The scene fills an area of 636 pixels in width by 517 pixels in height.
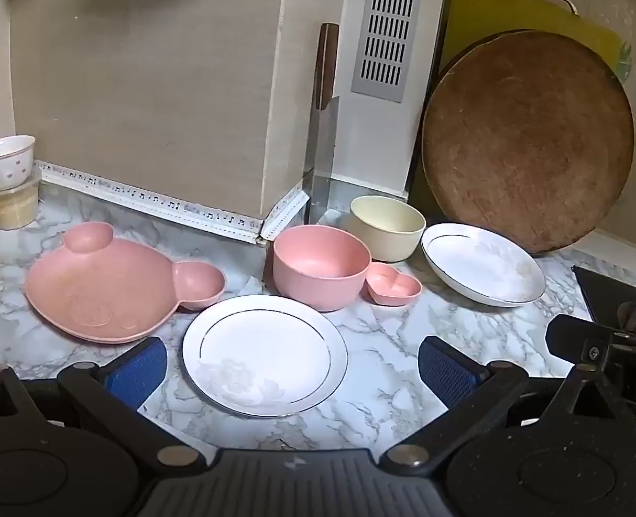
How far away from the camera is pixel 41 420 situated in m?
0.058

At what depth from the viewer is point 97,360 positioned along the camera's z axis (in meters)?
0.327

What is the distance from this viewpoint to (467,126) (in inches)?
21.13

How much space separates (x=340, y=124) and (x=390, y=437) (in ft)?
1.549

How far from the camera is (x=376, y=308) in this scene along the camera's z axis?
469 mm

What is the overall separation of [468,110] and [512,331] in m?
0.318

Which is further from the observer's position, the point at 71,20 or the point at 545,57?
the point at 545,57

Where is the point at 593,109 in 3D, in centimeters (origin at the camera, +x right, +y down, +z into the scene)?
(43.5, -22.5, 46.7)

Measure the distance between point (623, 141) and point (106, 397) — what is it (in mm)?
717

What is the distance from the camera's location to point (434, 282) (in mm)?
534

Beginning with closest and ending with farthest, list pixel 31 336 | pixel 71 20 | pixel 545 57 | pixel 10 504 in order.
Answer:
pixel 10 504
pixel 31 336
pixel 71 20
pixel 545 57

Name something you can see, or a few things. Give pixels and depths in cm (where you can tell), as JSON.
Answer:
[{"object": "pink heart dish", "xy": [394, 284], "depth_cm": 50.2}, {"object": "cream bowl", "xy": [386, 226]}]

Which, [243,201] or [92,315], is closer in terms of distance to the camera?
[92,315]

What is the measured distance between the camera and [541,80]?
0.469 meters

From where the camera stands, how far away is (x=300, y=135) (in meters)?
0.497

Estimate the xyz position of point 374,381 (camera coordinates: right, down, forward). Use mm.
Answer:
(56, 121, 371)

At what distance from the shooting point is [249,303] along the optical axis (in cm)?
41.6

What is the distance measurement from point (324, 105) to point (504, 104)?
272 mm
